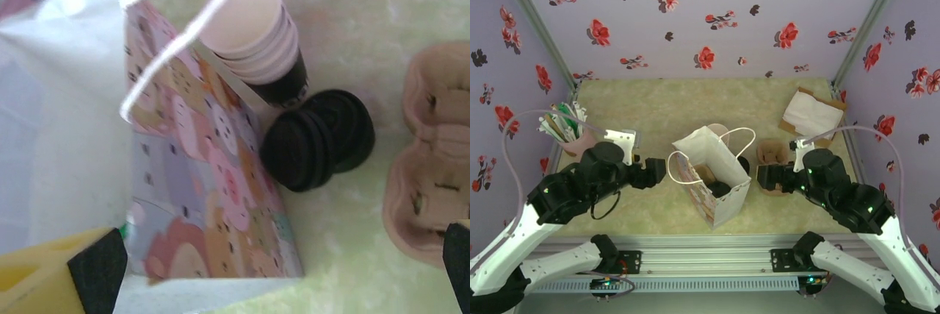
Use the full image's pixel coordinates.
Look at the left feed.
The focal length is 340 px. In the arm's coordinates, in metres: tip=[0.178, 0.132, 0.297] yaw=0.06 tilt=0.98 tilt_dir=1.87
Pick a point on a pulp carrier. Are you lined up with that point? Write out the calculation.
Pulp carrier: at (456, 134)
Going straight down, the gripper lands at: (382, 275)
Offset right in the picture ~ 0.089 m
Offset up in the picture ~ 0.111 m
Picture right, in the arm's axes = (cos(yaw), sin(yaw)) = (cos(0.06), sin(0.06)) = (0.998, 0.060)
Picture up, in the arm's axes = (-sin(yaw), cos(yaw)) = (-0.060, 0.998)
Move = offset right * picture right + offset up * picture up = 0.089 * (0.998, 0.060) + 0.111 * (-0.060, 0.998) = (0.082, 0.116) m
Target = tip + move = (0.178, 0.132) + (0.082, 0.116) = (0.260, 0.248) m
Length of the move = sqrt(0.082**2 + 0.116**2) = 0.142 m
Lined up (within 0.02 m)? 0.142 >= 0.02, so no
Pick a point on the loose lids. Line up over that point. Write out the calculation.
Loose lids: at (320, 138)
Going straight down, the gripper lands at: (382, 275)
Offset right in the picture ~ -0.036 m
Offset up in the picture ~ 0.125 m
Picture right, in the arm's axes = (cos(yaw), sin(yaw)) = (cos(0.06), sin(0.06)) = (0.998, 0.060)
Picture up, in the arm's axes = (-sin(yaw), cos(yaw)) = (-0.060, 0.998)
Move = offset right * picture right + offset up * picture up = -0.036 * (0.998, 0.060) + 0.125 * (-0.060, 0.998) = (-0.043, 0.123) m
Target = tip + move = (0.178, 0.132) + (-0.043, 0.123) = (0.135, 0.255) m
Length of the move = sqrt((-0.043)**2 + 0.123**2) = 0.130 m
Lined up already (within 0.02 m)? 0.130 >= 0.02, so no
